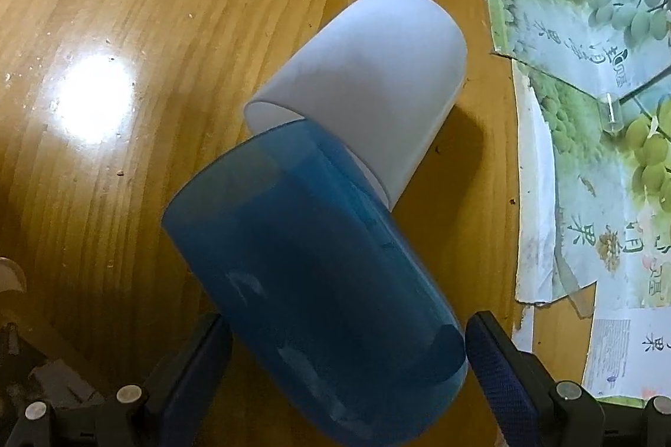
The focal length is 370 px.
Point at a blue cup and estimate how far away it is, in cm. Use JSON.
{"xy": [284, 230], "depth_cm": 9.4}
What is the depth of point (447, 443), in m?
0.149
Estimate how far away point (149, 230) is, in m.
0.142
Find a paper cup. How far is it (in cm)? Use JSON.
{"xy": [382, 76], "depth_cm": 11.7}
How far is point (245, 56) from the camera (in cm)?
16.7
